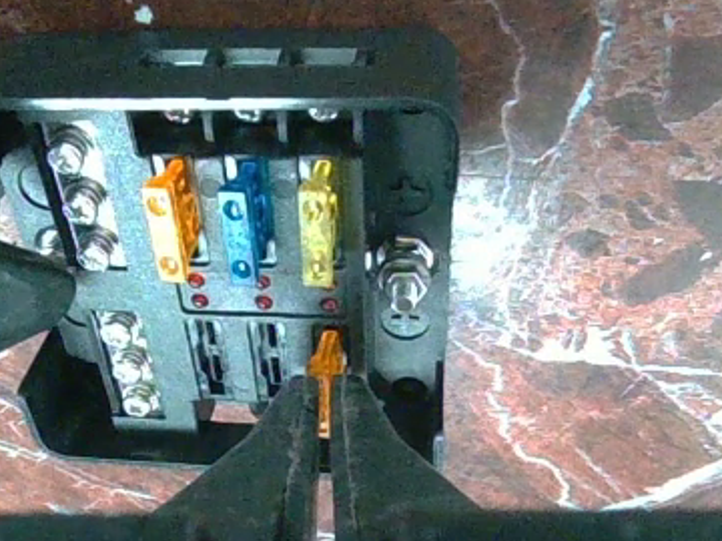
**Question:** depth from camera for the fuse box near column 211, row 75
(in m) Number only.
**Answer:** 0.121

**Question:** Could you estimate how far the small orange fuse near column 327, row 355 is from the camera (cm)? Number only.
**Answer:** 14.7

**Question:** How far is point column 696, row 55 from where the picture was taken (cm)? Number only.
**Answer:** 13.7

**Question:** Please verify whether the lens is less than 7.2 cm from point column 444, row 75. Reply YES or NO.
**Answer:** NO.

